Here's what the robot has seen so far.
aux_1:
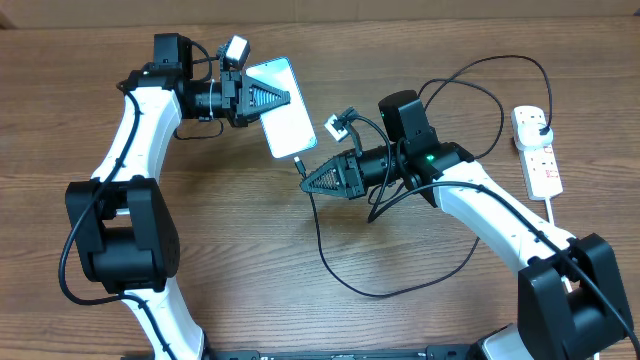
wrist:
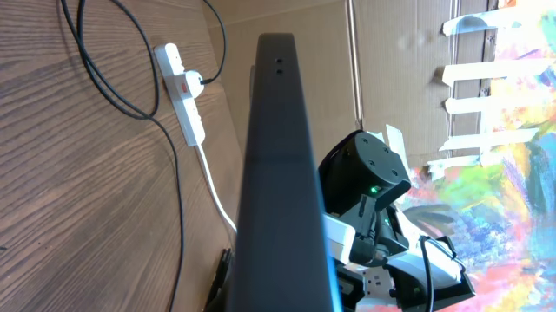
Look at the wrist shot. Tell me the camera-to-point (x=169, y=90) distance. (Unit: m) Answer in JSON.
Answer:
{"estimate_m": 0.552}
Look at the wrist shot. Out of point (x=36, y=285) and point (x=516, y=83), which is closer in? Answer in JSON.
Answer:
{"estimate": "point (x=36, y=285)"}
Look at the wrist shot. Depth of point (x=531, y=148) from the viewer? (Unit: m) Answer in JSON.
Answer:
{"estimate_m": 1.006}
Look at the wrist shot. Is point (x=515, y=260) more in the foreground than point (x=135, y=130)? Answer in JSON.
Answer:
{"estimate": false}
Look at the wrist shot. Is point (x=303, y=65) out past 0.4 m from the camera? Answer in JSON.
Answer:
{"estimate": true}
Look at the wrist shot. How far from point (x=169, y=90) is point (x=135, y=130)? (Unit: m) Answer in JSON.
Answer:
{"estimate_m": 0.150}
